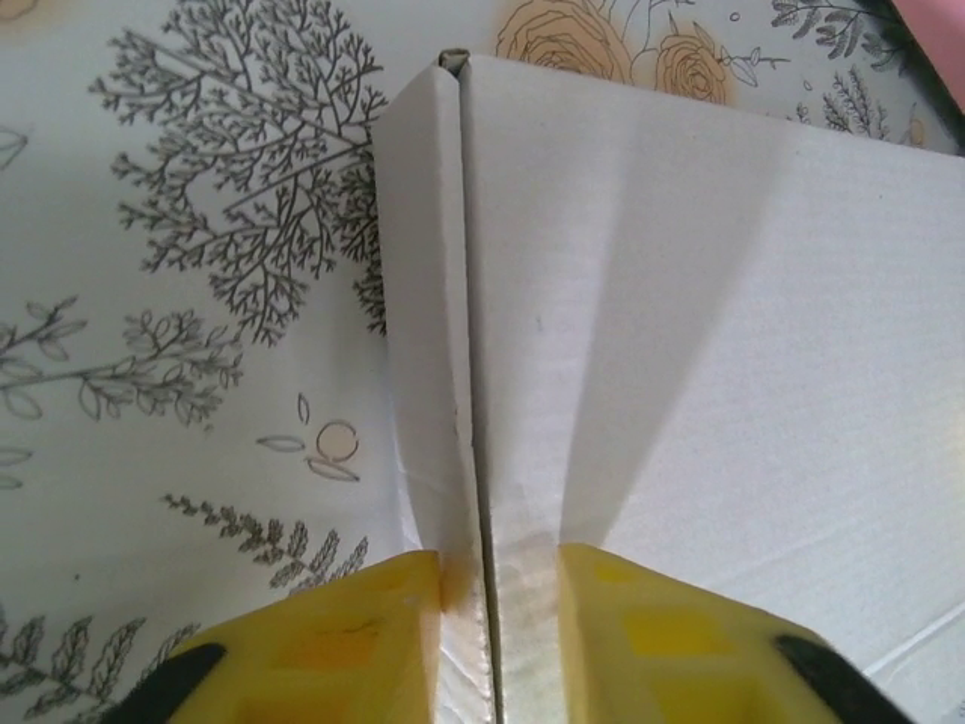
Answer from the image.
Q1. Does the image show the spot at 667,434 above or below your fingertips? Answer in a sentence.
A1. In the image, the spot at 667,434 is above the fingertips.

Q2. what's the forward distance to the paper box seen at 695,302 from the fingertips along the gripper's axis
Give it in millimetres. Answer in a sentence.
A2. To be level with the paper box seen at 695,302, the gripper must still advance 32 millimetres.

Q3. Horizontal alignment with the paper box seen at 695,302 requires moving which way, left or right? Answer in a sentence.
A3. For alignment with the paper box seen at 695,302, the direction of travel is right.

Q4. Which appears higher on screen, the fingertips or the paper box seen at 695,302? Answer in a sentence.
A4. The paper box seen at 695,302 is higher in the photo.

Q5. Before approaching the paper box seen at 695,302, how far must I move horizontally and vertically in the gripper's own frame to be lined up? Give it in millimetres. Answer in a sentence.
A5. In the tool frame, pointing the fingers straight at the paper box seen at 695,302 calls for a shift of 36 millimetres right and 35 millimetres up.

